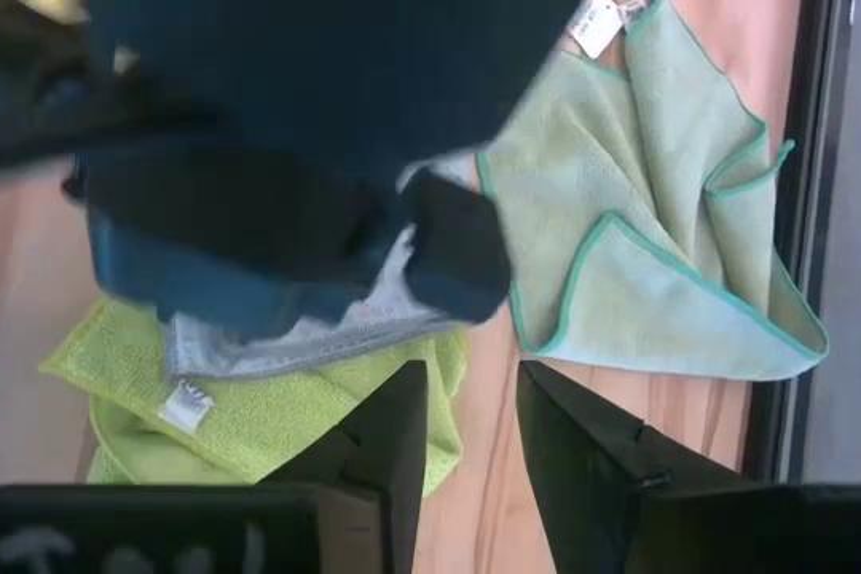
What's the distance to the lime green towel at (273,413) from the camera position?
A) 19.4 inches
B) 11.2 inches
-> B) 11.2 inches
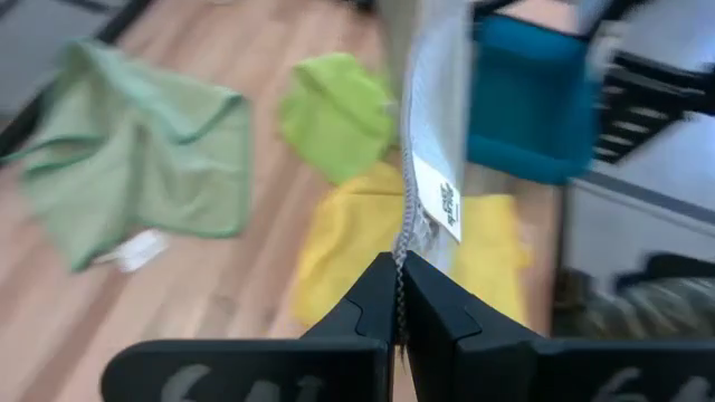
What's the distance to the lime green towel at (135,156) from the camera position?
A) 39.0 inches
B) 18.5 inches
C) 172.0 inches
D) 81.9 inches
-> B) 18.5 inches
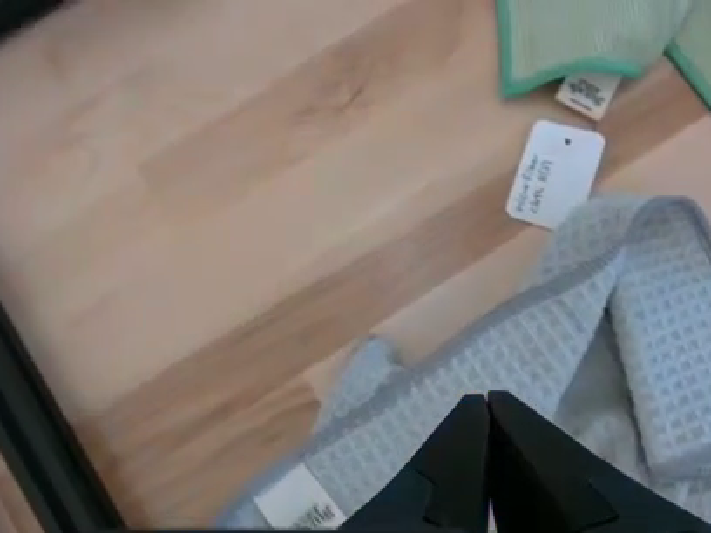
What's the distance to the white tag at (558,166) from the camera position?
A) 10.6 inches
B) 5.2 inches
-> A) 10.6 inches
